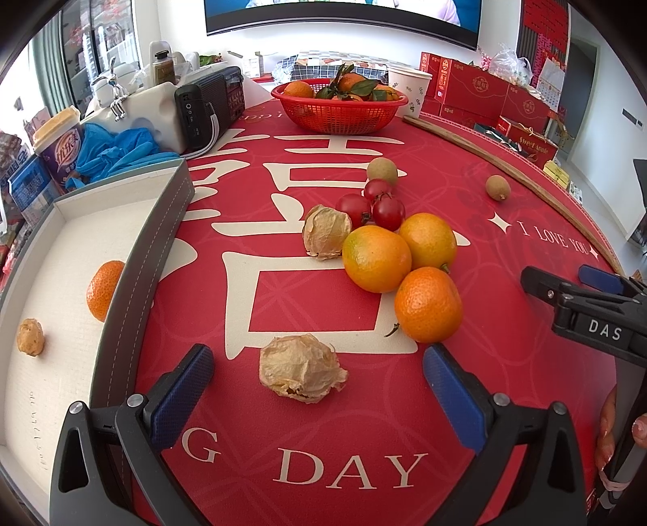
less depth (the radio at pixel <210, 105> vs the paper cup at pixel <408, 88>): radio
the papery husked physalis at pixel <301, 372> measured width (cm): 3.6
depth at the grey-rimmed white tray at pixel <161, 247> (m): 0.142
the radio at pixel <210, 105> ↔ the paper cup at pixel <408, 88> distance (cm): 27.5
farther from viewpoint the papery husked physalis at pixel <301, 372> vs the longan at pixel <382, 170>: longan
